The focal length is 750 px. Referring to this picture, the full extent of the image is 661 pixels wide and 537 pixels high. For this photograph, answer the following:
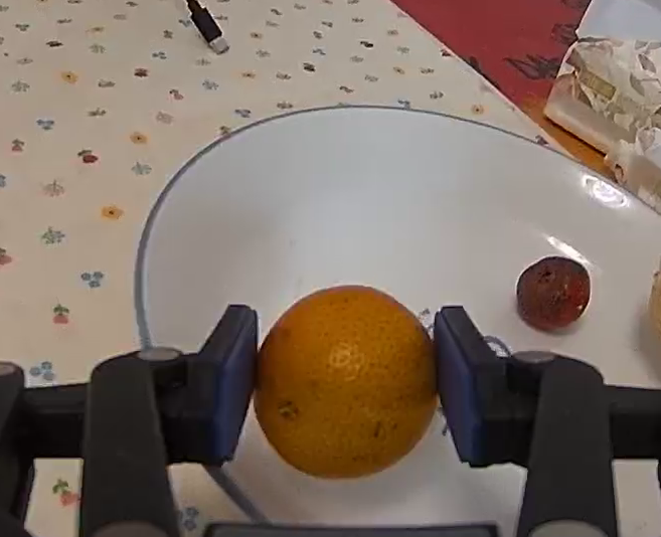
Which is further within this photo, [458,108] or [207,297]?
[458,108]

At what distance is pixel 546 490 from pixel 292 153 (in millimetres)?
196

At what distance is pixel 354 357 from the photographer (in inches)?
5.46

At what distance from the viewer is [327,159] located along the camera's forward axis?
0.264 meters

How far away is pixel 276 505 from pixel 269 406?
0.028m

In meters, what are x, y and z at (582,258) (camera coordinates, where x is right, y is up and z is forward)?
(0.096, 0.002, 0.277)

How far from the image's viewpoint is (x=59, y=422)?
97mm

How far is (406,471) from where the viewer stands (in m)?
0.205

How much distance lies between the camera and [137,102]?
31.3 centimetres

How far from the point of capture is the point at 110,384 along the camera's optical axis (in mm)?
97

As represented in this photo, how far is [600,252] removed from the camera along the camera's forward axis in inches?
10.87

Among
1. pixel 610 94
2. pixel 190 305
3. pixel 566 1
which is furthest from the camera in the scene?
pixel 566 1

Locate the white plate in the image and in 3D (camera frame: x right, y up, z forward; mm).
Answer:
(359, 178), at (11, 33, 270)

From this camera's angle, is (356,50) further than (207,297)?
Yes

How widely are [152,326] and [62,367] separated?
0.048 meters

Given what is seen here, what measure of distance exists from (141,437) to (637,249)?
0.234 meters

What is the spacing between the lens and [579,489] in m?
0.073

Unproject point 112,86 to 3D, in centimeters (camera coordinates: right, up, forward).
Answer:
(-9.8, 7.9, 31.7)
